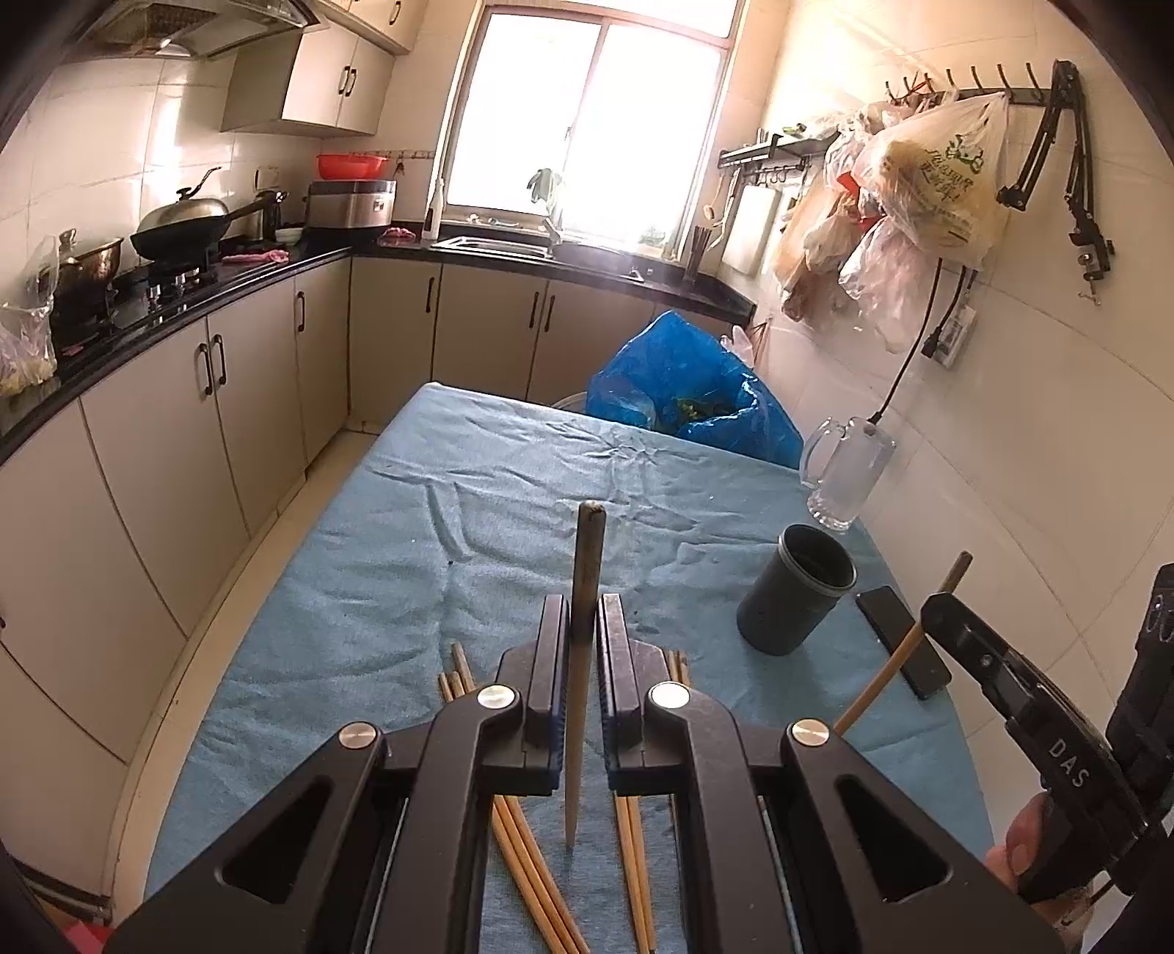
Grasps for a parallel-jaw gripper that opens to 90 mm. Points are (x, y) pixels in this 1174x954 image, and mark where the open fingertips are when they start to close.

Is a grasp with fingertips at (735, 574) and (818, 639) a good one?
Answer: No

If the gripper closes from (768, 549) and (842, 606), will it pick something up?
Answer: Yes

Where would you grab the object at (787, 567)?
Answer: [[767, 550], [841, 608]]

